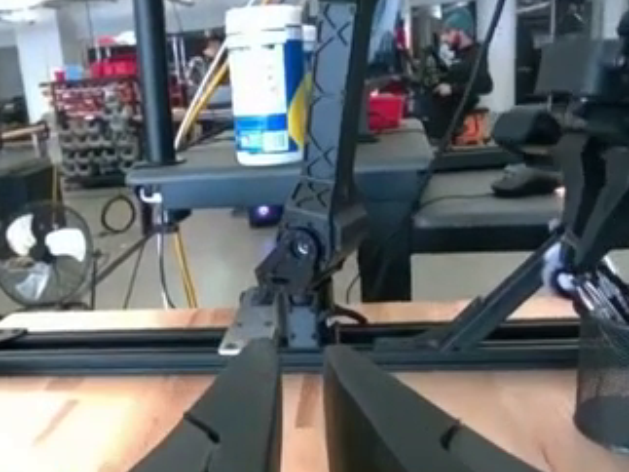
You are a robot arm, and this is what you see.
i need the depth for the spot at (8, 24)
Answer in meters.
4.95 m.
Quick one: depth of the spot at (110, 168) (meters)?
4.96 m.
Tell me the distance from the camera to the spot at (30, 84). Answer in meters.
5.02 m.
What distance is there between the spot at (462, 24) and the spot at (8, 24) (meters)?
3.53 m.
What's the distance to the spot at (211, 4) from the camera position (meters)?
4.26 m.
Depth estimate for the spot at (10, 67), please. Answer in meters.
5.02 m.
